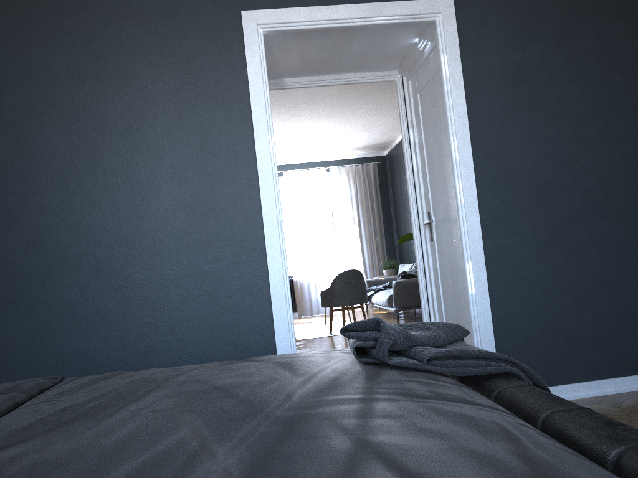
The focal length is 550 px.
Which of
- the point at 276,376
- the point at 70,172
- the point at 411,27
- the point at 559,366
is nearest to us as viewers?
the point at 276,376

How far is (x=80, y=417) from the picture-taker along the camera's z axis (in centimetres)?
113

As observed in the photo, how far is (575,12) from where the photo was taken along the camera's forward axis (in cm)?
316

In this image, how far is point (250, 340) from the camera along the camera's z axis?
2.90m

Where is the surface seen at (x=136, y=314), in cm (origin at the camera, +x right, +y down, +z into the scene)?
(-94, 35, 285)

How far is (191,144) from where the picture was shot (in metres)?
2.92

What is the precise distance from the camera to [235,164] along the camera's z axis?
2939 millimetres

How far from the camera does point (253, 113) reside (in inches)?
115

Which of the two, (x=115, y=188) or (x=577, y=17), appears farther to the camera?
(x=577, y=17)

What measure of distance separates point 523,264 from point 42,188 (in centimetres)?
259

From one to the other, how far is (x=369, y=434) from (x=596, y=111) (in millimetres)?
2977

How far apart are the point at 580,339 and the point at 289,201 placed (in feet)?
25.6

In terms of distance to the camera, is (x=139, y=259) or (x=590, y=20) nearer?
(x=139, y=259)

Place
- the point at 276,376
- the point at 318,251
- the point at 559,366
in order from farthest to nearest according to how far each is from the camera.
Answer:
the point at 318,251
the point at 559,366
the point at 276,376

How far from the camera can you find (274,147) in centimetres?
296

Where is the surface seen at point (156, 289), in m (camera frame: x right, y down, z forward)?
(-0.84, 0.21, 2.87)

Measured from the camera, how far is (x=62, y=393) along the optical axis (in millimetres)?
1452

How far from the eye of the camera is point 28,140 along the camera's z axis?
2.85m

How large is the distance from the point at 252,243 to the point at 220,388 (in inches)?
69.5

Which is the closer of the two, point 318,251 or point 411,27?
point 411,27

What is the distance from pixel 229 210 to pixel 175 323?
2.15 ft

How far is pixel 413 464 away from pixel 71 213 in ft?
8.57

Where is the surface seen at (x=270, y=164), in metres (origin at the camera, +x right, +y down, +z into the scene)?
(-0.26, -0.44, 2.93)
